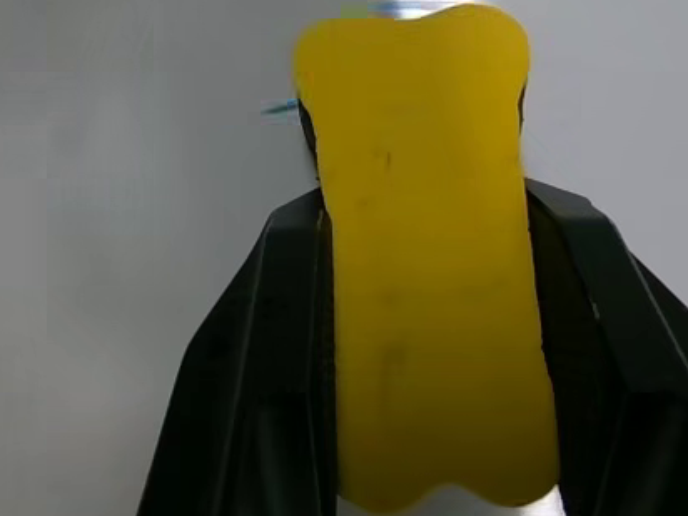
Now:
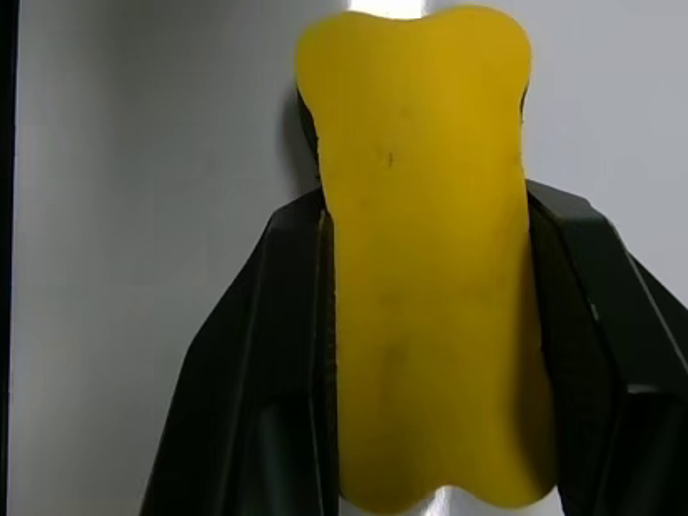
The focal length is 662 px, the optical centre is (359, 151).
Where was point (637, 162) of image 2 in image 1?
hidden
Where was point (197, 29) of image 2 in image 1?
[64, 25]
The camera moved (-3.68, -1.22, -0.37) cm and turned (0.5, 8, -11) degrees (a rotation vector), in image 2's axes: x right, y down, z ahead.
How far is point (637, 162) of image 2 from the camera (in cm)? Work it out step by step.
Match in image 1: hidden, so can't triangulate
Estimated depth ≈ 12.3 cm
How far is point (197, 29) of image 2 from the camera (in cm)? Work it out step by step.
Match in image 1: (64, 25)
Lens distortion: small
Corrected for the turn = (64, 25) rotated by (-0.5, -8, 11) degrees = (-21, -45)
Disparity in x = -21 - 197 = -218 px
Pixels from centre = -21 - 359 = -380 px
Depth = (focal length * move right - pixels from centre * move ahead) / disparity = (662 * (-3.68) - (-380) * (-0.37)) / (-218) = (-2436.16 - 140.6) / (-218) = -2576.76 / (-218) = 11.8 cm
